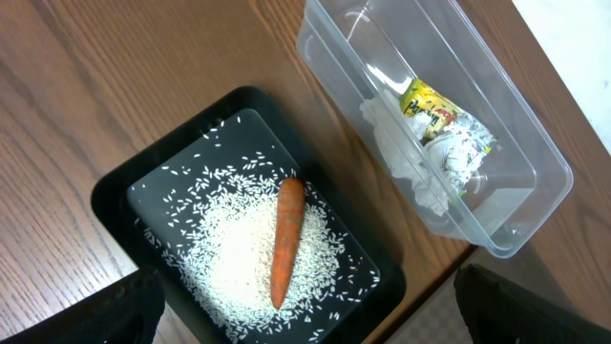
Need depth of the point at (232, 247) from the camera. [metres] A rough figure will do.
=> 0.32 metres.
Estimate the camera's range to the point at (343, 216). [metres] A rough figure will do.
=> 0.34 metres.
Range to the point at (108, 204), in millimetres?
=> 283 millimetres.
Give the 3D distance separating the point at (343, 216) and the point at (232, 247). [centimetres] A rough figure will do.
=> 12 centimetres.
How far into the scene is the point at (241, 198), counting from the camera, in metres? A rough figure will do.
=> 0.32 metres.
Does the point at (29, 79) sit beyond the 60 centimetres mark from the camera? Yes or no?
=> No.
